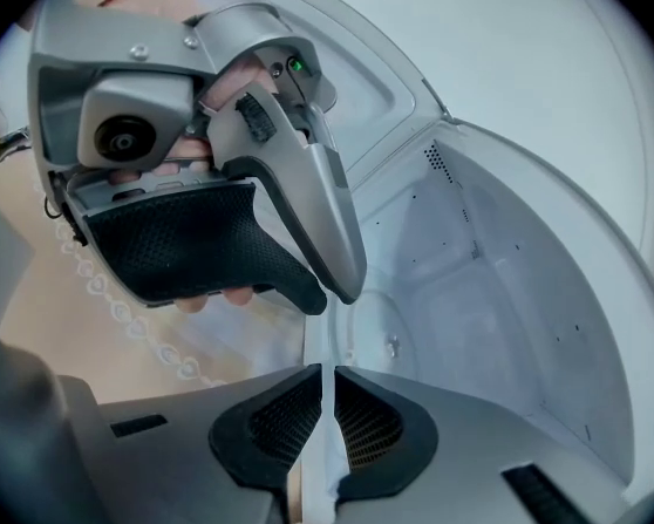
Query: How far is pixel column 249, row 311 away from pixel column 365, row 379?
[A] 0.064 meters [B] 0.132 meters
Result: B
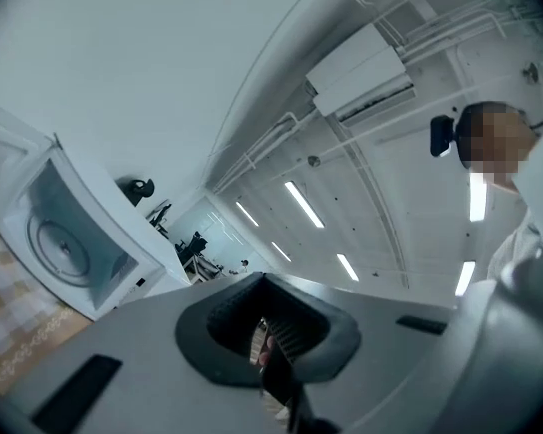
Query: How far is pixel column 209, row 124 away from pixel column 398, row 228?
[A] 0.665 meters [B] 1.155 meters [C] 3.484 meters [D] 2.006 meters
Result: C
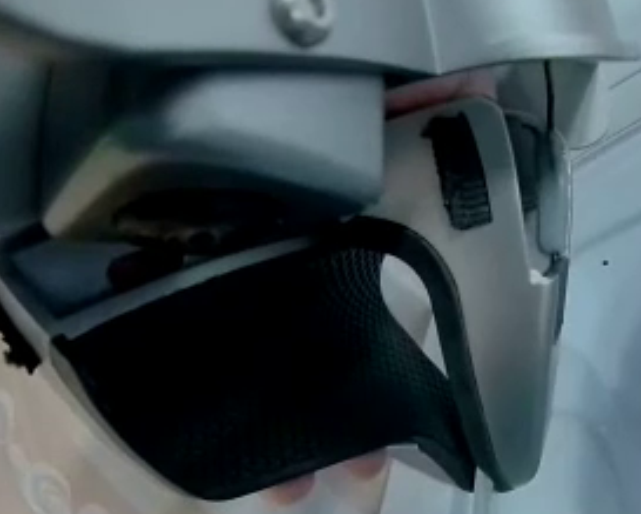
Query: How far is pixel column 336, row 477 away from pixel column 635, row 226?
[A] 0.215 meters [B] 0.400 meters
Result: A
